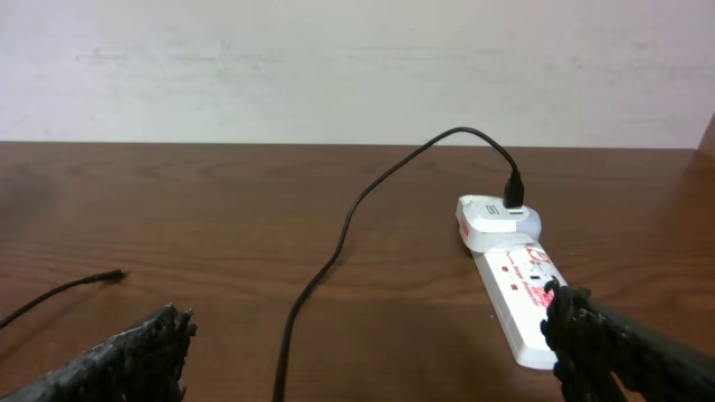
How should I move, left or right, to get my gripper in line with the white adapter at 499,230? right
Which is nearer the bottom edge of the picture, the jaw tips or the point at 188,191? the jaw tips
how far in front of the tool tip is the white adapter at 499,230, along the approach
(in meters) ~0.213 m
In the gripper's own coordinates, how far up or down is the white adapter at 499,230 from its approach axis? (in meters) 0.089 m down
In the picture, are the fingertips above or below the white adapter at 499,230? below
